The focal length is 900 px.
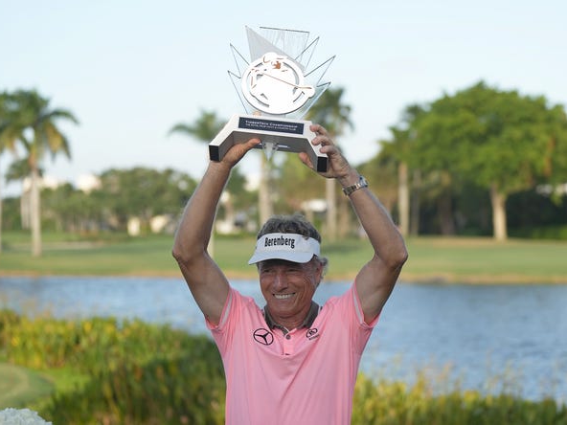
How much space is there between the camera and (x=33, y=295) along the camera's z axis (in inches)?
1117

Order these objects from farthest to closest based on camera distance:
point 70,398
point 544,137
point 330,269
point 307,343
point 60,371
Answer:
point 544,137
point 330,269
point 60,371
point 70,398
point 307,343

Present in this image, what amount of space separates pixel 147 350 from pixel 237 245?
55899 millimetres

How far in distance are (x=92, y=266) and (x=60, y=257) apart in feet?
28.3

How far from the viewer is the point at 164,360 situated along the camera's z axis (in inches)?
376

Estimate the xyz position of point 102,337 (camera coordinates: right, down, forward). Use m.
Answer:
(-2.26, 1.57, 11.28)

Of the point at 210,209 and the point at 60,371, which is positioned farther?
the point at 60,371

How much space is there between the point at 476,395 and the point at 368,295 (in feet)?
14.3

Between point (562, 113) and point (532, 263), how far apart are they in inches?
1213

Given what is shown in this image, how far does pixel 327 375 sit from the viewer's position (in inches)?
131

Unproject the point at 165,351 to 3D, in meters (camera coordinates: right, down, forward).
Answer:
(-1.41, 1.66, 10.73)

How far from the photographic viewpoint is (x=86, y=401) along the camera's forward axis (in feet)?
24.9

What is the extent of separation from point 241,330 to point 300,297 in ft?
0.84

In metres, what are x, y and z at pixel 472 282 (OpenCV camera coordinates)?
(6.93, 2.58, 32.89)

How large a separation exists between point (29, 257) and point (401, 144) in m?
36.4

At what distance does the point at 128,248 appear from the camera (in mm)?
62476

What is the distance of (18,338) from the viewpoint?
1199 centimetres

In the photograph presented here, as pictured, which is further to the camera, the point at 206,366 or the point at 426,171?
the point at 426,171

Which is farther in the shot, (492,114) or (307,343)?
(492,114)

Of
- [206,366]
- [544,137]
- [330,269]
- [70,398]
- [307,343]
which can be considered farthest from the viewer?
[544,137]

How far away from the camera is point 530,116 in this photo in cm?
6707

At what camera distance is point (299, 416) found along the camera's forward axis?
3.25 m

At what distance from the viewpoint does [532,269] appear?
37247 millimetres
